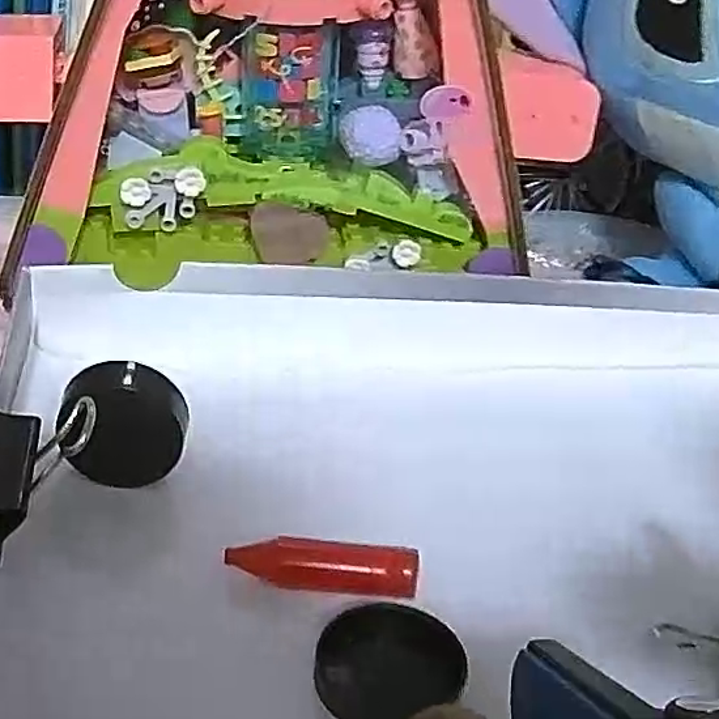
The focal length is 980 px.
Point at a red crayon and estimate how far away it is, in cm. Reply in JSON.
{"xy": [324, 568], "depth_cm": 22.8}
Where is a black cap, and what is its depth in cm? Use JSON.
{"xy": [390, 668], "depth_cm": 20.5}
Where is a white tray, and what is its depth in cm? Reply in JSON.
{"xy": [520, 378], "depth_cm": 30.9}
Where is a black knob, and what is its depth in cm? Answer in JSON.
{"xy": [124, 424], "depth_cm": 24.5}
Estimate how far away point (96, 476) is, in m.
0.253
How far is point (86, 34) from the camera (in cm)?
27.4
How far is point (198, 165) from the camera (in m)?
0.314
